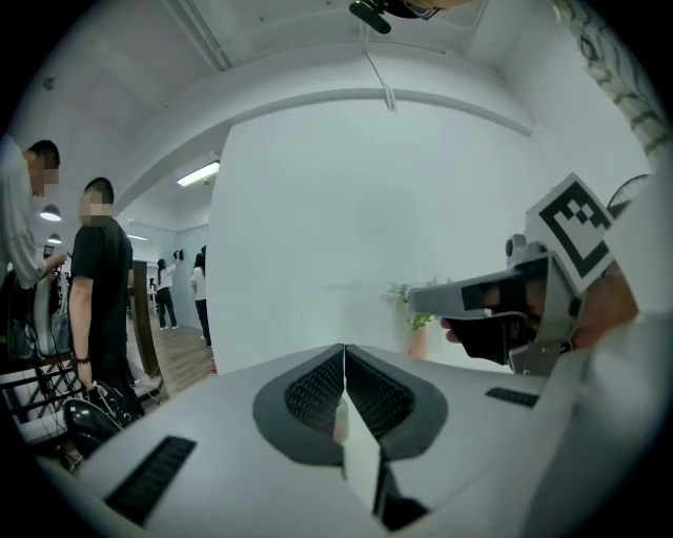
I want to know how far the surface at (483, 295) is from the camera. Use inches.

Estimated at 3.4 inches.

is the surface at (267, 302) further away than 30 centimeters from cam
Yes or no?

yes

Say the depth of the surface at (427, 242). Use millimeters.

About 584 millimeters from the camera.

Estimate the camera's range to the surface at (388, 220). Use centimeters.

About 60.5 centimeters from the camera.

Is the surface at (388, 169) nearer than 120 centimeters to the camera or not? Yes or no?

yes

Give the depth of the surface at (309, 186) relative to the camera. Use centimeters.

The surface at (309, 186) sits about 64.7 centimeters away.

